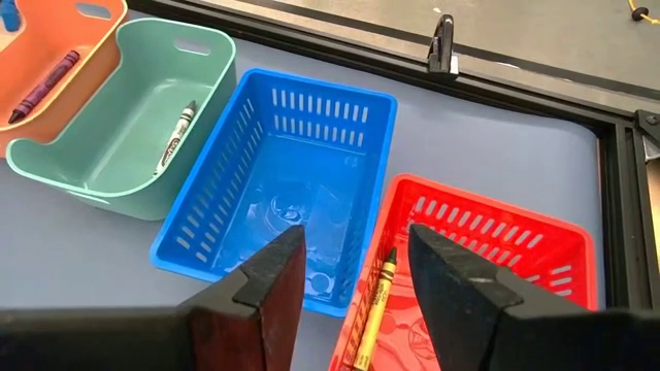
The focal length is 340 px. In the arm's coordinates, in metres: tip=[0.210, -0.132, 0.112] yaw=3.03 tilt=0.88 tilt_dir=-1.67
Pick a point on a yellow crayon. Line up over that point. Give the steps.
Yellow crayon: pixel (367, 343)
Where the gripper would land: (353, 289)
Gap right in the image ~ 0.009 m
Gap up in the image ~ -0.021 m
Image right, in the arm's axes = (cos(yaw), sin(yaw)) = (cos(3.03), sin(3.03)) = (-0.994, 0.111)
Image up, in the arm's axes = (-sin(yaw), cos(yaw)) = (-0.111, -0.994)
Move = gap right * image right + gap up * image up = 0.009 * (-0.994, 0.111) + (-0.021) * (-0.111, -0.994) = (-0.007, 0.022) m
Target = tip + move = (0.210, -0.132) + (-0.007, 0.022) = (0.203, -0.110) m
Distance to move = sqrt((-0.007)**2 + 0.022**2) = 0.023 m
Already lined up (within 0.02 m)? 0.023 >= 0.02, so no
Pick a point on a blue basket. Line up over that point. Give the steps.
Blue basket: pixel (287, 171)
Where the gripper would land: (353, 289)
Gap right in the image ~ -0.047 m
Gap up in the image ~ 0.103 m
Image right, in the arm's axes = (cos(yaw), sin(yaw)) = (cos(3.03), sin(3.03)) = (-0.994, 0.111)
Image up, in the arm's axes = (-sin(yaw), cos(yaw)) = (-0.111, -0.994)
Move = gap right * image right + gap up * image up = -0.047 * (-0.994, 0.111) + 0.103 * (-0.111, -0.994) = (0.035, -0.108) m
Target = tip + move = (0.210, -0.132) + (0.035, -0.108) = (0.245, -0.240) m
Distance to move = sqrt(0.035**2 + (-0.108)**2) = 0.114 m
Already lined up (within 0.02 m)? 0.114 >= 0.02, so no
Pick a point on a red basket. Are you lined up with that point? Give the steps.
Red basket: pixel (532, 243)
Where the gripper would land: (353, 289)
Gap right in the image ~ 0.109 m
Gap up in the image ~ 0.031 m
Image right, in the arm's axes = (cos(yaw), sin(yaw)) = (cos(3.03), sin(3.03)) = (-0.994, 0.111)
Image up, in the arm's axes = (-sin(yaw), cos(yaw)) = (-0.111, -0.994)
Move = gap right * image right + gap up * image up = 0.109 * (-0.994, 0.111) + 0.031 * (-0.111, -0.994) = (-0.112, -0.019) m
Target = tip + move = (0.210, -0.132) + (-0.112, -0.019) = (0.098, -0.151) m
Distance to move = sqrt((-0.112)**2 + (-0.019)**2) = 0.114 m
Lined up (within 0.02 m)? 0.114 >= 0.02, so no
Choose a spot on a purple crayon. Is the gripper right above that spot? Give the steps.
Purple crayon: pixel (31, 101)
Where the gripper would land: (353, 289)
Gap right in the image ~ -0.266 m
Gap up in the image ~ 0.164 m
Image right, in the arm's axes = (cos(yaw), sin(yaw)) = (cos(3.03), sin(3.03)) = (-0.994, 0.111)
Image up, in the arm's axes = (-sin(yaw), cos(yaw)) = (-0.111, -0.994)
Move = gap right * image right + gap up * image up = -0.266 * (-0.994, 0.111) + 0.164 * (-0.111, -0.994) = (0.246, -0.193) m
Target = tip + move = (0.210, -0.132) + (0.246, -0.193) = (0.456, -0.325) m
Distance to move = sqrt(0.246**2 + (-0.193)**2) = 0.313 m
Lined up (within 0.02 m)? 0.313 >= 0.02, so no
